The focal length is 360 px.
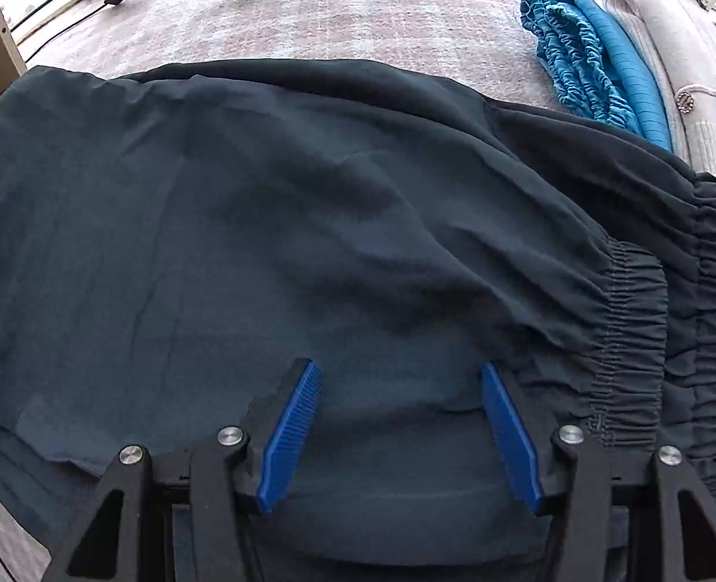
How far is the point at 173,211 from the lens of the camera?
0.145 meters

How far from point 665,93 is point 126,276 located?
0.301 meters

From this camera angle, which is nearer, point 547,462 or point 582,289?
point 547,462

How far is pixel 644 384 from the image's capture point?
10.0 centimetres

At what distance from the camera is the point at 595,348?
0.358 ft

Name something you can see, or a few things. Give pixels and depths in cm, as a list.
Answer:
- folded blue garment [597, 64]: 13.5 cm

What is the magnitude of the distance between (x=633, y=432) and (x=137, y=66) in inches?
14.86

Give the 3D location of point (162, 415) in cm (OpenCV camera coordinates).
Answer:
(-8.4, 5.2, 12.9)

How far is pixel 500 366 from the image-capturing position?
4.13 inches

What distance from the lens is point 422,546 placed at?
0.349 ft

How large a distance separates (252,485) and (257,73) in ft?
0.557

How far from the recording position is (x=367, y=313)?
126 mm

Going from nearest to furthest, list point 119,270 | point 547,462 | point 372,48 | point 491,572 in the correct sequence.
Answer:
point 547,462
point 491,572
point 119,270
point 372,48

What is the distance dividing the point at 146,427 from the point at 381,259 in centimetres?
12.2

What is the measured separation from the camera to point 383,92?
135 mm

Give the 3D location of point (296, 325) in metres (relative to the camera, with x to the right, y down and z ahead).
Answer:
(-0.022, 0.013, 0.129)

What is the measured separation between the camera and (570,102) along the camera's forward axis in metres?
0.157
